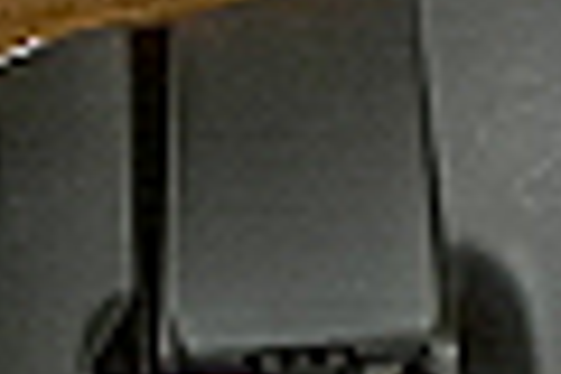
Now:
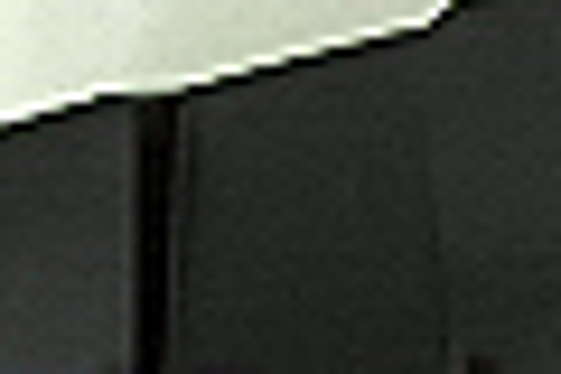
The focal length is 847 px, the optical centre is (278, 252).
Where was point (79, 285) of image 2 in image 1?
[76, 213]
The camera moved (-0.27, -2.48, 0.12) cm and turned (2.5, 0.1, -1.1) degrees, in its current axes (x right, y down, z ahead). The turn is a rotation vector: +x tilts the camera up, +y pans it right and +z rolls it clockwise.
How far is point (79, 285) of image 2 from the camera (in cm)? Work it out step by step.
Same point in image 1: (76, 213)
Lens distortion: small
Corrected for the turn = (76, 213) rotated by (-2.5, -0.1, 1.1) degrees = (75, 246)
Disparity in y = 246 - 285 = -39 px
Pixels from centre = 246 - 252 = -6 px
Depth = (focal length * move down - pixels from centre * move ahead) / disparity = (847 * (-2.48) - (-6) * 0.12) / (-39) = (-2100.56 - (-0.72)) / (-39) = -2099.84 / (-39) = 53.8 cm
